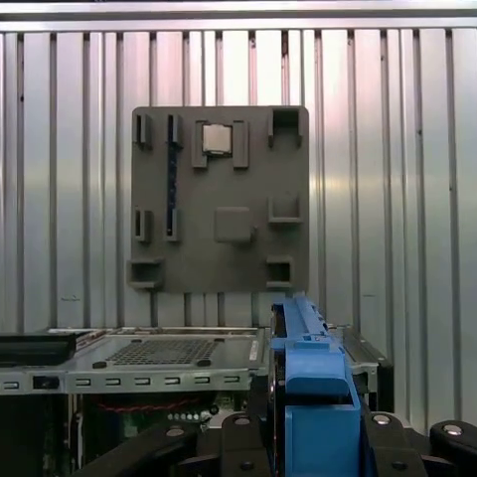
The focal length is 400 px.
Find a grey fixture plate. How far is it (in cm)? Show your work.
Position in the image: (220, 191)
Edges: (218, 107), (218, 291)
Apparent size = 291 - 107 = 184 px
Physical size ≈ 21.5 cm
Distance from the camera = focal length · physical size / apparent size = 400 · 21.5 / 184 = 46.7 cm
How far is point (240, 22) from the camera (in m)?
0.47
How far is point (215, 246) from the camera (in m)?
0.46
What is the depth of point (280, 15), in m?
0.47
